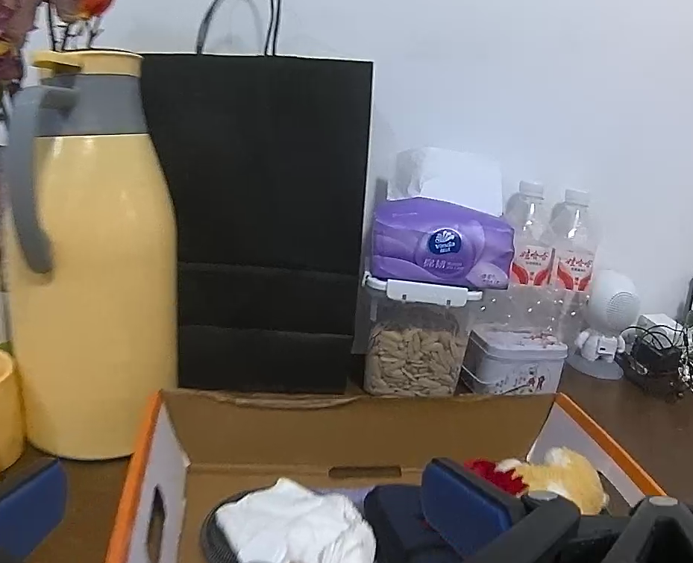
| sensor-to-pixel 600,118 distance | 66 cm |
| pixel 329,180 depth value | 51 cm |
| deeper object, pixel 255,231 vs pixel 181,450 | pixel 255,231 |
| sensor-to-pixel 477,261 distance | 52 cm |
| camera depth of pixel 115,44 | 54 cm |
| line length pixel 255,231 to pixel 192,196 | 7 cm |
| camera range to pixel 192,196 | 51 cm |
